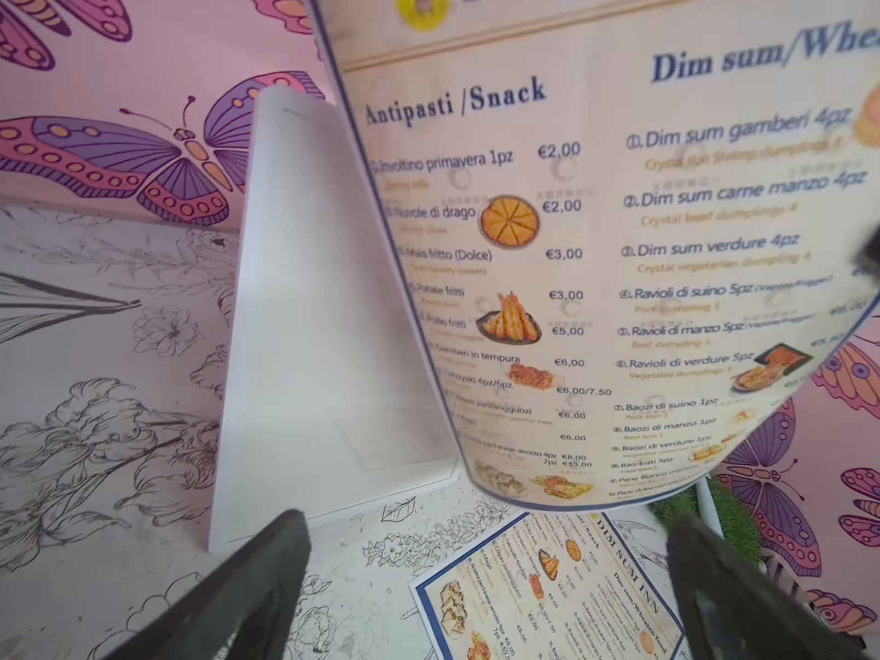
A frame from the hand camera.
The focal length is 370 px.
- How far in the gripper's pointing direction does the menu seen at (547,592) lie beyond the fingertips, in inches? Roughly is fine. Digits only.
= 7
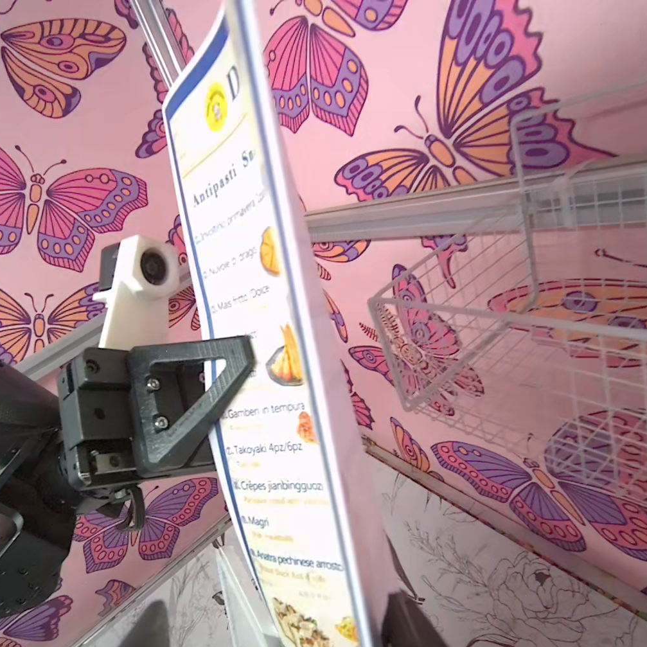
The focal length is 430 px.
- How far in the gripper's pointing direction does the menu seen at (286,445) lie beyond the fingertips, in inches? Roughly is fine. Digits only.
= 4
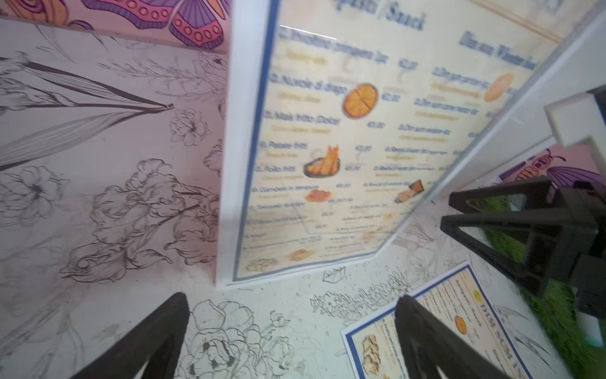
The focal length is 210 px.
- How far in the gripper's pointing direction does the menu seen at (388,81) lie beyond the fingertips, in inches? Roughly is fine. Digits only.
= 3
